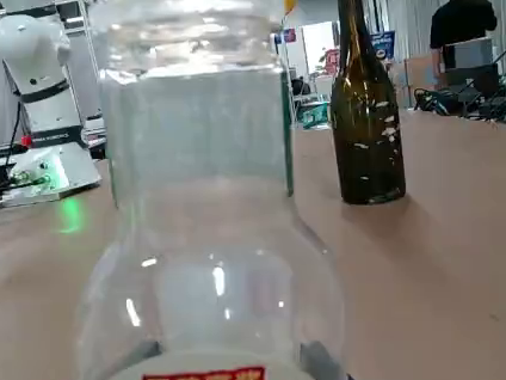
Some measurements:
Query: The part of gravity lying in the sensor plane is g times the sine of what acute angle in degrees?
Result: about 77°
